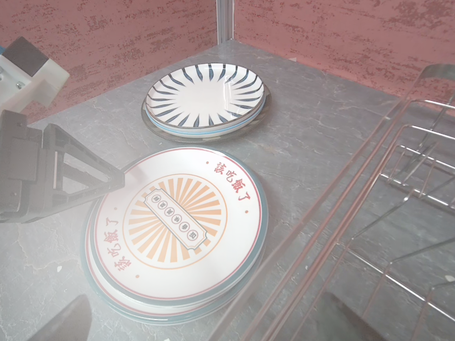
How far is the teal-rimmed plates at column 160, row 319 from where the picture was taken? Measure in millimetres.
186
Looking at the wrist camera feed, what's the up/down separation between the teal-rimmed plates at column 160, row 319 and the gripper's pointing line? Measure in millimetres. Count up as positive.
-91
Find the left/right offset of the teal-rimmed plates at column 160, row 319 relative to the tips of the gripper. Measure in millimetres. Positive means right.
-30
